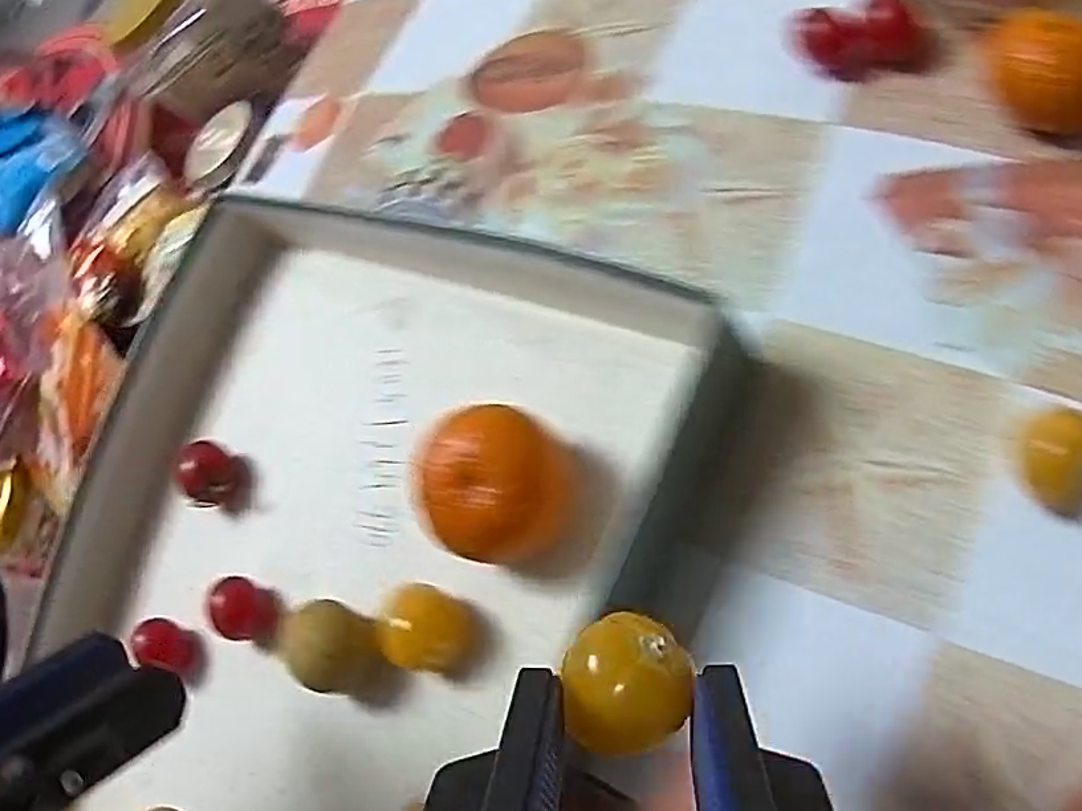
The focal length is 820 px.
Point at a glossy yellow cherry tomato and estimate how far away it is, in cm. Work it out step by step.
Pixel: (623, 671)
Opposite edges: (622, 613), (634, 753)
Apparent span = √((634 − 622)² + (753 − 613)²) = 141 px
Physical span ≈ 2.2 cm
Depth = focal length × physical span / apparent span = 820 × 2.2 / 141 = 12.8 cm
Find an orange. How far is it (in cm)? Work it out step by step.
Pixel: (491, 473)
Opposite edges: (493, 404), (493, 562)
Apparent span = 562 − 404 = 158 px
Physical span ≈ 3.7 cm
Depth = focal length × physical span / apparent span = 820 × 3.7 / 158 = 19.2 cm
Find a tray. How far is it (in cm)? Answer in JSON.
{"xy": [313, 335], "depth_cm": 26.5}
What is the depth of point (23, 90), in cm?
63.7
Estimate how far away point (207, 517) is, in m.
0.264
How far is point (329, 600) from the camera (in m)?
0.212
